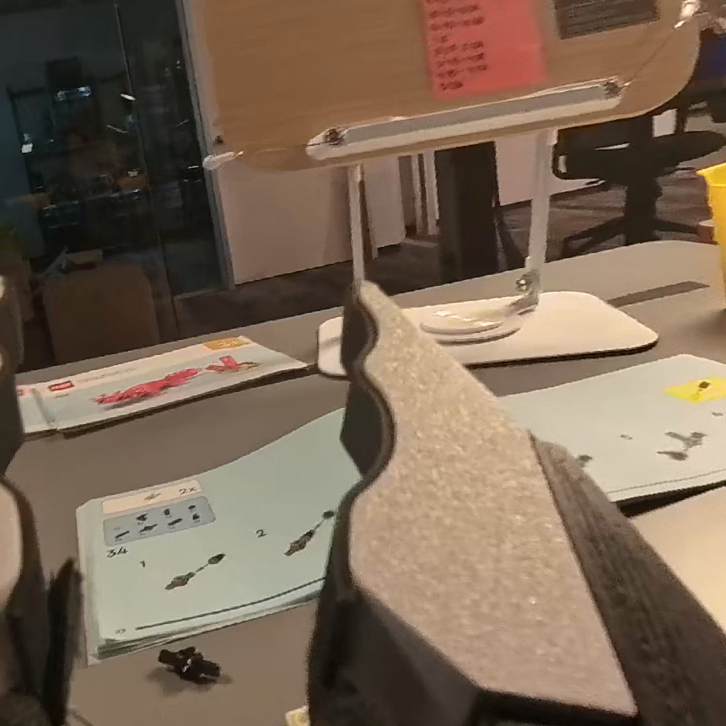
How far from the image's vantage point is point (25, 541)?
0.226ft

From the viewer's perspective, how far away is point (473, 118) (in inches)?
19.32

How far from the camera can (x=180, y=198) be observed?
163.67 inches

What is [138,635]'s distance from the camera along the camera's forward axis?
245 mm

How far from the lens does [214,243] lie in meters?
4.262

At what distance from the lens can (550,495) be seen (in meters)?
0.091

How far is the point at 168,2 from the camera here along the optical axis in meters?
3.819

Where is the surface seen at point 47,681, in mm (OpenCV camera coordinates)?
(-114, 115, 225)

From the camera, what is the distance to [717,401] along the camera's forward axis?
421mm

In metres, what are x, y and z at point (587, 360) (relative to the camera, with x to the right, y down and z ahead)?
(0.135, -0.002, 0.500)

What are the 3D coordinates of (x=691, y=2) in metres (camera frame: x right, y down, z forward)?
(0.211, -0.250, 0.540)

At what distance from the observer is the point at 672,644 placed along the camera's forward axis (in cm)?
7.7
